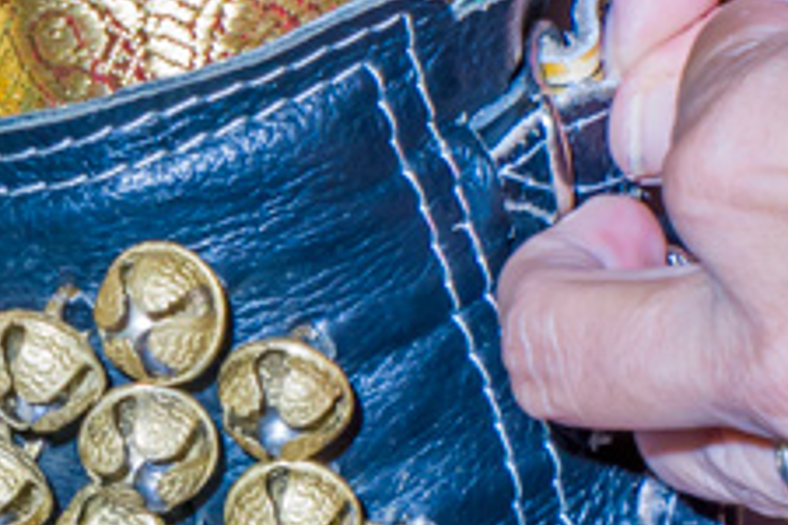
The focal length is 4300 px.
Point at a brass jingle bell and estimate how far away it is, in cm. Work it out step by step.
Position in the image: (152, 446)
Endpoints: (89, 418), (215, 470)
Size in pixels = √((215 − 89)² + (470 − 418)²) = 136 px
True size ≈ 1.8 cm
Depth = focal length × true size ÷ size in pixels = 4300 × 1.8 ÷ 136 = 56.9 cm
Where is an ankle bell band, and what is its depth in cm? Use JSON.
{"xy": [236, 435], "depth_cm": 56.8}
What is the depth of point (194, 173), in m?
0.55
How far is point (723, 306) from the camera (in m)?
0.53
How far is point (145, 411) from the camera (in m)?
0.56
